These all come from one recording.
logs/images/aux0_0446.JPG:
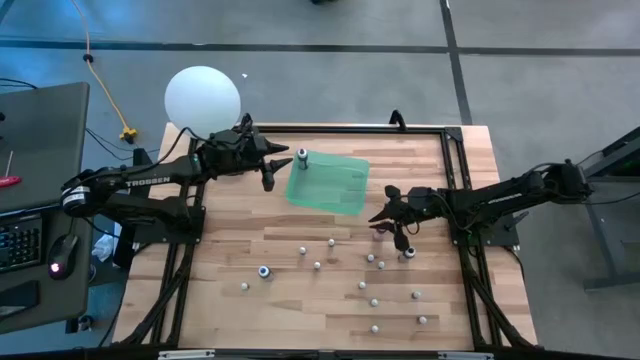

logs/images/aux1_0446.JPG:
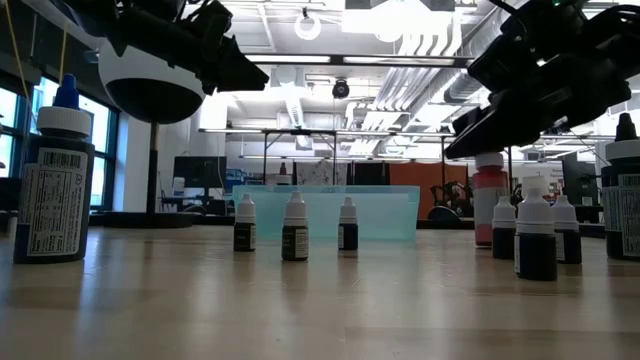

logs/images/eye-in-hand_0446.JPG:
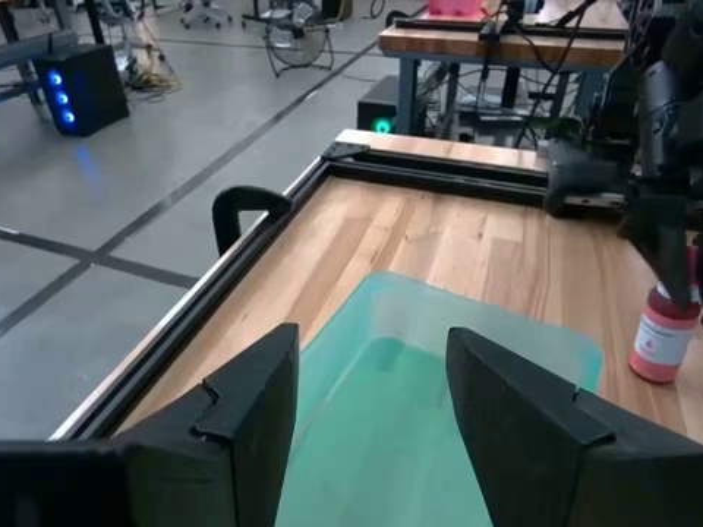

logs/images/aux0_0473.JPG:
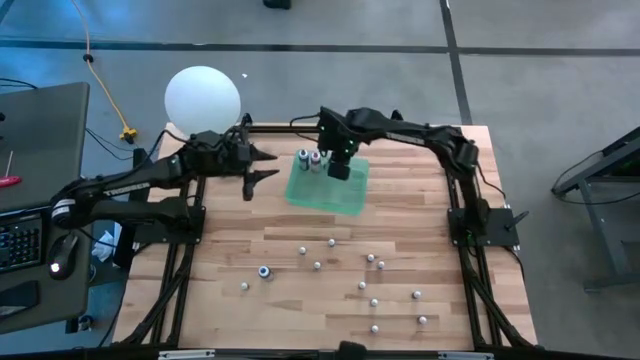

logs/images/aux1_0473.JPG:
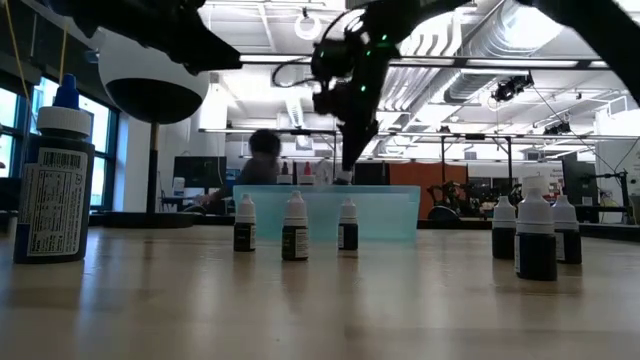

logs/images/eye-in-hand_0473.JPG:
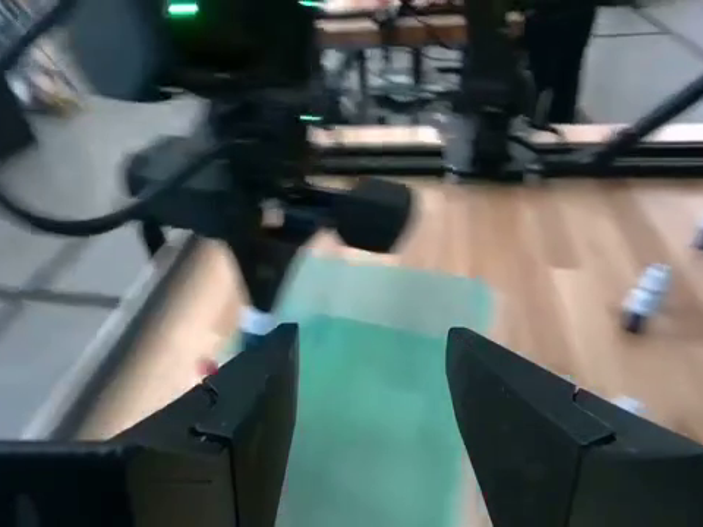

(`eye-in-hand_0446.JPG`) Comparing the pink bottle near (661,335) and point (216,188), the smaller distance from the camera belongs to the pink bottle near (661,335).
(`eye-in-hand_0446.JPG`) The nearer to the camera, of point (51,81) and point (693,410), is point (693,410).
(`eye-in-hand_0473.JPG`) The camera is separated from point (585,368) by 0.4 m.
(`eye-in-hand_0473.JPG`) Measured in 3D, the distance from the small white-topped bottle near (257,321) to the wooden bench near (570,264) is 0.4 m.
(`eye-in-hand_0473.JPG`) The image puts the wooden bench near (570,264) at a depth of 0.5 m.
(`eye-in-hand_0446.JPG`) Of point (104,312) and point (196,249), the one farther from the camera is point (196,249).
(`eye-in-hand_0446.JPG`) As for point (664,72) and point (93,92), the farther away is point (93,92).
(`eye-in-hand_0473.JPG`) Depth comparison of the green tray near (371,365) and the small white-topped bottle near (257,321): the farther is the green tray.
